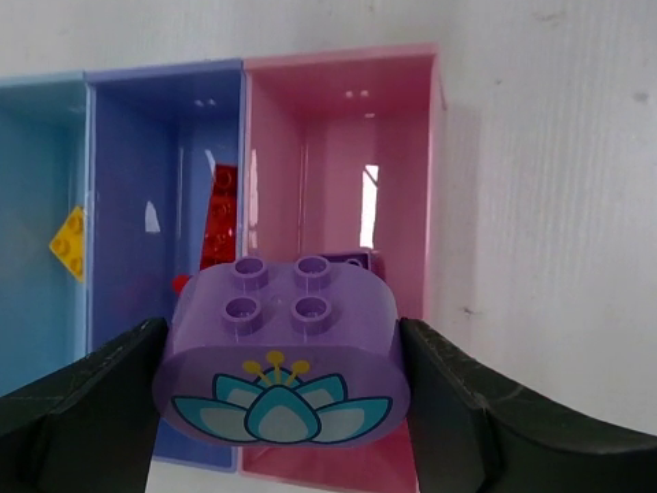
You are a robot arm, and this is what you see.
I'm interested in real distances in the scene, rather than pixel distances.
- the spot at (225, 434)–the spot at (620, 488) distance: 10.5 cm
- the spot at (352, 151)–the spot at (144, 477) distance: 18.8 cm
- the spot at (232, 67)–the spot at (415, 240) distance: 11.6 cm
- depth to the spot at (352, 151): 27.0 cm
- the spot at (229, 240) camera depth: 26.6 cm
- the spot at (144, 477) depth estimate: 12.1 cm
